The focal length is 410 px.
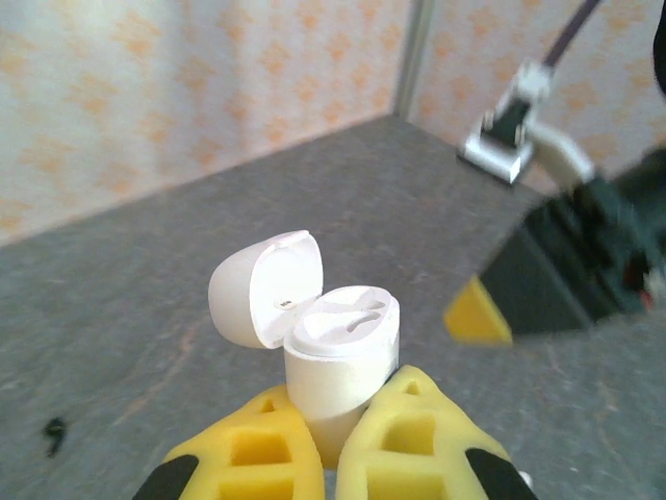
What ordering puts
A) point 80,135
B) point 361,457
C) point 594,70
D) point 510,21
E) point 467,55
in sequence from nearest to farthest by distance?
point 361,457 < point 80,135 < point 594,70 < point 510,21 < point 467,55

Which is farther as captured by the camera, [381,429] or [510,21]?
[510,21]

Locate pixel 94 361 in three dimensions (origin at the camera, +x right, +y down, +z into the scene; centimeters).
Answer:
(-24.3, 11.5, 42.2)

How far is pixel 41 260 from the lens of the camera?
514mm

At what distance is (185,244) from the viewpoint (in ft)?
1.839

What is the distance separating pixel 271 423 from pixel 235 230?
1.761 feet

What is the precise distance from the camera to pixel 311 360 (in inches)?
2.88

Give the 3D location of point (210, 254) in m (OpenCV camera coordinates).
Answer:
(-0.157, 0.005, 0.550)

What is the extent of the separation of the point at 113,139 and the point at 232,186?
183mm

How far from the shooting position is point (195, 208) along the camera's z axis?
2.025 feet

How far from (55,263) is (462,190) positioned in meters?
0.634

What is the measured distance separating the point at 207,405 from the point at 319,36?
61.1 cm

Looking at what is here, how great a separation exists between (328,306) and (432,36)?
0.897 meters

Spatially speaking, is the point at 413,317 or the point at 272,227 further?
the point at 272,227

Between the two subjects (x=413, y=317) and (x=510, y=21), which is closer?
(x=413, y=317)

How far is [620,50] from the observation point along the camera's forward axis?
0.617 m

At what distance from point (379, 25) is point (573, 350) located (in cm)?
65.3

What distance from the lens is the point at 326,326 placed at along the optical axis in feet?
0.269

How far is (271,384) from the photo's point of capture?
0.422 meters

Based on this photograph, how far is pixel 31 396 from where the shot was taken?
390mm

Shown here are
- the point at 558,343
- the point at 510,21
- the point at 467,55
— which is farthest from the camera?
the point at 467,55

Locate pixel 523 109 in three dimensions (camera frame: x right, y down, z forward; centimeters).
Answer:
(10.5, -7.5, 21.7)

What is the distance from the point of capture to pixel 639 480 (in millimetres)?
387
